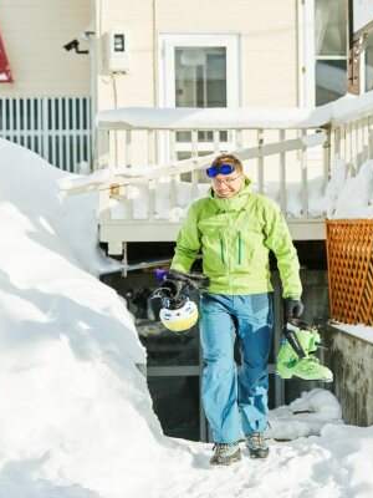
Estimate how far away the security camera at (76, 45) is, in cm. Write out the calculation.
Edge pixels: (63, 45), (89, 52)
True size ~ 42.7 cm
Size in pixels = sqrt((89 - 63)**2 + (52 - 45)**2) = 27 px
Focal length ~ 930 px
Depth = focal length * true size / size in pixels = 930 * 42.7 / 27 = 1470.8 cm
